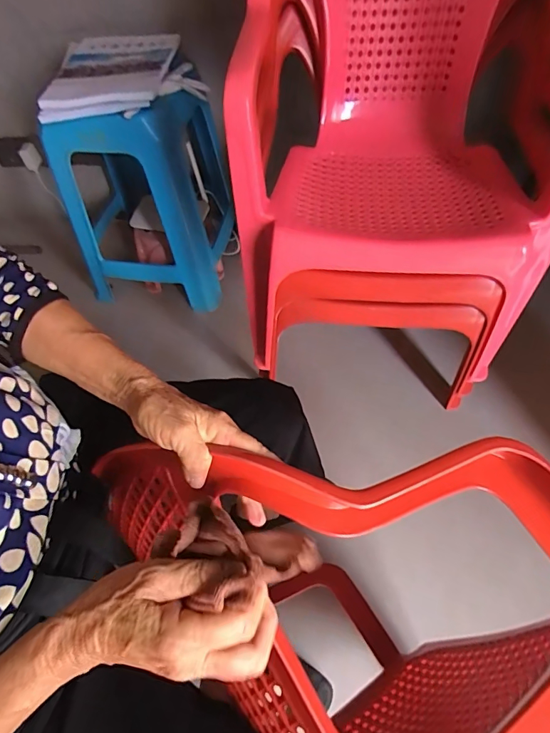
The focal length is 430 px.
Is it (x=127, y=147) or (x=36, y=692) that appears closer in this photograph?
(x=36, y=692)

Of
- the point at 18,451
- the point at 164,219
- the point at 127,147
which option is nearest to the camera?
the point at 18,451

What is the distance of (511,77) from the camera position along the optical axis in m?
0.816

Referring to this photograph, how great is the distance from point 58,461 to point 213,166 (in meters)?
0.993

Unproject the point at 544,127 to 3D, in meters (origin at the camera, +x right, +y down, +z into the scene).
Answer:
(0.379, -0.335, 0.622)

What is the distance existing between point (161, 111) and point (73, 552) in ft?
2.754

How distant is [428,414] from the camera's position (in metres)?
0.988

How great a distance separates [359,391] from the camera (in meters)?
1.048

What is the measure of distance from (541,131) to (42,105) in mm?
821

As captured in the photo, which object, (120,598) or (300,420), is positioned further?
(300,420)

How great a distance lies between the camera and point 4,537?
276 mm

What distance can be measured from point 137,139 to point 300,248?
466 millimetres

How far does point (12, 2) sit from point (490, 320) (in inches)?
46.96

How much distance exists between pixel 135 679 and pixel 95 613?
175mm

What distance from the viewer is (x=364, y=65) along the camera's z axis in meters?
0.712

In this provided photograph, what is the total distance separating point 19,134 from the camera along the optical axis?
3.999 feet

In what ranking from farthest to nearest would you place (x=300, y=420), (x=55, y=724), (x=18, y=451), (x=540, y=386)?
(x=540, y=386), (x=300, y=420), (x=55, y=724), (x=18, y=451)

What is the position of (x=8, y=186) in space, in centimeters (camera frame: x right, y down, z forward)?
(-83.3, -56.0, 133.9)

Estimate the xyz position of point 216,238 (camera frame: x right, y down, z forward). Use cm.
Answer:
(-17.8, -38.7, 131.3)

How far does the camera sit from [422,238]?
601mm

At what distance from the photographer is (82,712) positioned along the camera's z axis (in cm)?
33.4

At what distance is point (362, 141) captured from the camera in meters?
0.741

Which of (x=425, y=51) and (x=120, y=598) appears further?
(x=425, y=51)
